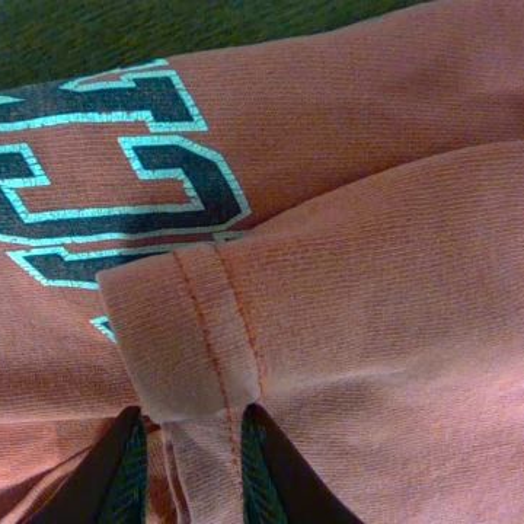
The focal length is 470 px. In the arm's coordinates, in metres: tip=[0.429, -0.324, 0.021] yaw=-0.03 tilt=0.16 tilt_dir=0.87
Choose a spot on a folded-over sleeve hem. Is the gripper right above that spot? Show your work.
Folded-over sleeve hem: pixel (184, 328)
Where the gripper would land: (194, 429)
Error right in the image: about -0.003 m
Error up in the image: about 0.025 m
Image right, in the arm's axes = (cos(yaw), sin(yaw)) = (cos(-0.03), sin(-0.03)) = (1.000, -0.030)
Image up, in the arm's axes = (-sin(yaw), cos(yaw)) = (0.030, 1.000)
Move = error right * image right + error up * image up = -0.003 * (1.000, -0.030) + 0.025 * (0.030, 1.000) = (-0.002, 0.025) m
Target = tip + move = (0.429, -0.324) + (-0.002, 0.025) = (0.427, -0.299) m
Length of the move = sqrt((-0.002)^2 + 0.025^2) = 0.025 m
Lined up (within 0.02 m)? 0.025 >= 0.02, so no
